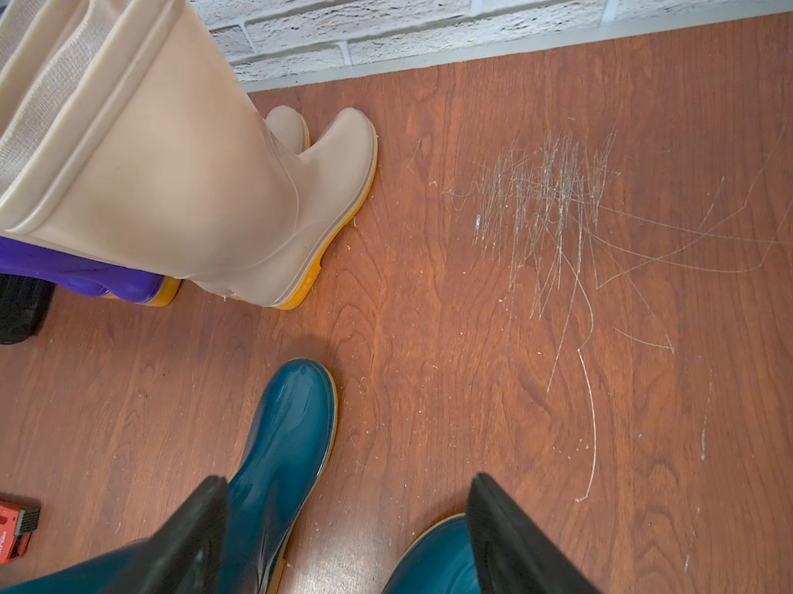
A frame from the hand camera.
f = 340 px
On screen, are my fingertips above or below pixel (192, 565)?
above
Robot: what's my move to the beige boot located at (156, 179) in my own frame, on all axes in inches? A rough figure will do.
left 5 / up 2 / forward 6
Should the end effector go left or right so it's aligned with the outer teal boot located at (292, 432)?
left
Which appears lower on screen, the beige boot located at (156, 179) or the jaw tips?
the jaw tips
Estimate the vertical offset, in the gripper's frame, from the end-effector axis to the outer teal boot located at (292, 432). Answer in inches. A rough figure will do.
down 6
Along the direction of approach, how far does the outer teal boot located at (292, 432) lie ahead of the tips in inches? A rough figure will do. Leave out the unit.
7
